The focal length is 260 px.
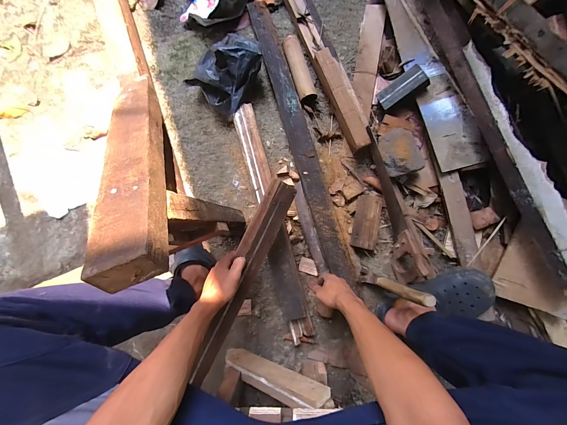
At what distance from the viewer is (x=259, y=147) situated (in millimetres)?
710

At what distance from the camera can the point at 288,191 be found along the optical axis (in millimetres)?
557

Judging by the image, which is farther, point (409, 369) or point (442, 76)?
point (442, 76)

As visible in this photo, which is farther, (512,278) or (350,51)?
(350,51)

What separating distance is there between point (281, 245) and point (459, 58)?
1.973ft

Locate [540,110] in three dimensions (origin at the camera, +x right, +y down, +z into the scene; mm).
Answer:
(595, -237, 607)

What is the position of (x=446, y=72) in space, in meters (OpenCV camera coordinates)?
(0.408, -0.352, 0.659)

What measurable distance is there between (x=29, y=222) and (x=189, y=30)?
0.746m

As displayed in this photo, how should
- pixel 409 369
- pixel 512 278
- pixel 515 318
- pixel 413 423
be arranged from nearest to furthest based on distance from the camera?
pixel 413 423
pixel 409 369
pixel 512 278
pixel 515 318

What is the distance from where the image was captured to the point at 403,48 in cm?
69.3

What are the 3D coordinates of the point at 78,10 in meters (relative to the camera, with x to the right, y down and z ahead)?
(-0.629, -0.619, 0.804)

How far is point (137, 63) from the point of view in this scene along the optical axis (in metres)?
0.469

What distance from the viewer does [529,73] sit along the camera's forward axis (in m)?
0.510

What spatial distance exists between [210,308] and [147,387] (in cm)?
15.3

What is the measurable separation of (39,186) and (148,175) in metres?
0.761

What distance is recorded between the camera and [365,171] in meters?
0.742

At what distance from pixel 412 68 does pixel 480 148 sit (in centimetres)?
25.8

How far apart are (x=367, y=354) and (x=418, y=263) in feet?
1.065

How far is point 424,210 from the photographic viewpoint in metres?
0.712

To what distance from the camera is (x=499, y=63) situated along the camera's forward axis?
0.628 meters

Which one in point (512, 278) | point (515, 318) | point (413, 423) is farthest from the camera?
point (515, 318)

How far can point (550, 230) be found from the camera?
557 millimetres
